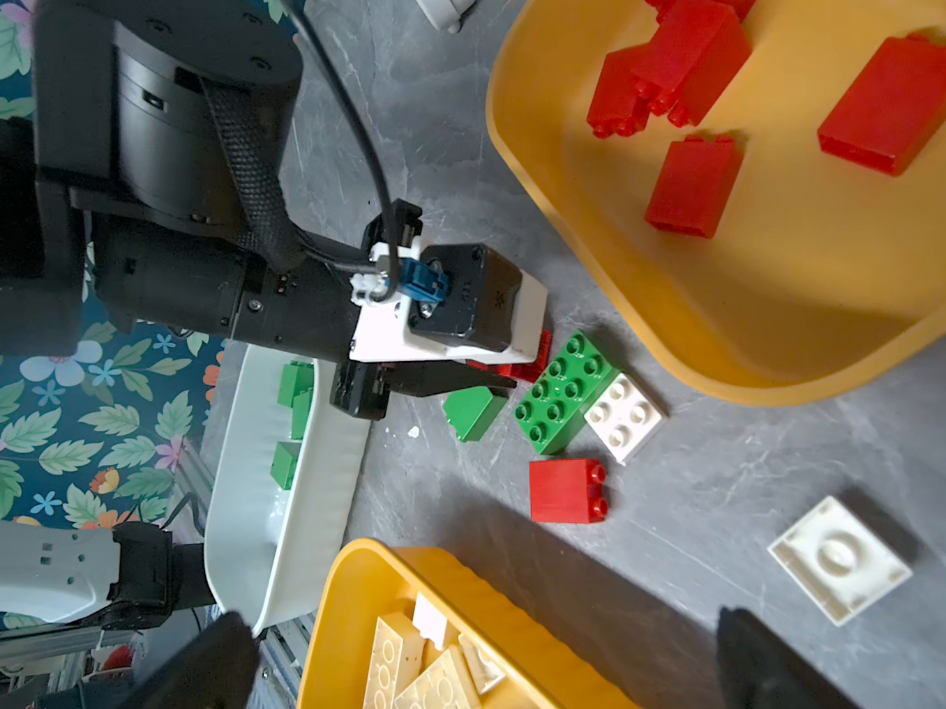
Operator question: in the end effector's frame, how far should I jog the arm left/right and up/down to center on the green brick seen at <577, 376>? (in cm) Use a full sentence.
In the end effector's frame, pointing the fingers straight at the green brick seen at <577, 376> calls for a shift of 5.8 cm to the right and 3.3 cm down.
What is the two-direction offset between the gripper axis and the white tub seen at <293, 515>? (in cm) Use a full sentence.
In the gripper's own frame, pointing the fingers straight at the white tub seen at <293, 515> calls for a shift of 13.8 cm to the left and 17.2 cm down.
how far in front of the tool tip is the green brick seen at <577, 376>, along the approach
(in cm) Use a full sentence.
Depth-wise, along the approach, the green brick seen at <577, 376> lies in front of the fingers by 16.6 cm.
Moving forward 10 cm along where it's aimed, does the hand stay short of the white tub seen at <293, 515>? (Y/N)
Y
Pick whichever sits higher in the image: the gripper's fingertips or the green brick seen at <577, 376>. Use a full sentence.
The green brick seen at <577, 376> is higher in the image.
